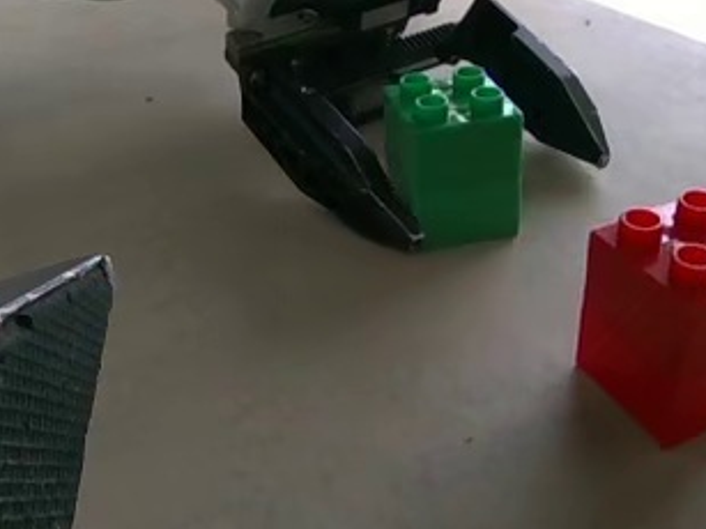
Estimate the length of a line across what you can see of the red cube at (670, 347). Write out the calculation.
True span ≈ 5.2 cm
Endpoints: (662, 447), (683, 192)
Span in pixels = √((683 − 662)² + (447 − 192)²) = 256 px
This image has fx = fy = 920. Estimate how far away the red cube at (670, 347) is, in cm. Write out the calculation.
Distance from the camera = focal length × true span / span in pixels = 920 × 5.2 / 256 = 18.7 cm
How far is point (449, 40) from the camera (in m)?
0.312
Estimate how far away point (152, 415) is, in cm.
20.2
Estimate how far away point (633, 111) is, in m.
0.323
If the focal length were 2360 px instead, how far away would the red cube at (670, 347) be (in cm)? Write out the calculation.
Distance from the camera = focal length × true span / span in pixels = 2360 × 5.2 / 256 = 47.9 cm
